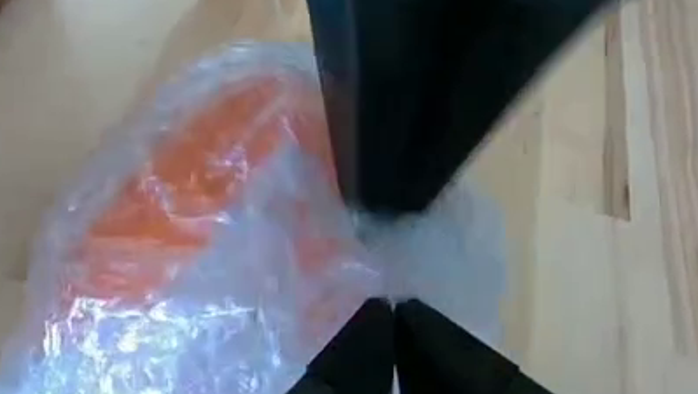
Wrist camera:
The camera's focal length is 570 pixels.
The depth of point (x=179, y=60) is 304 mm.
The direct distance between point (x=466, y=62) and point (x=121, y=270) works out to 161 mm.
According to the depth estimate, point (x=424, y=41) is 97 mm from the camera.
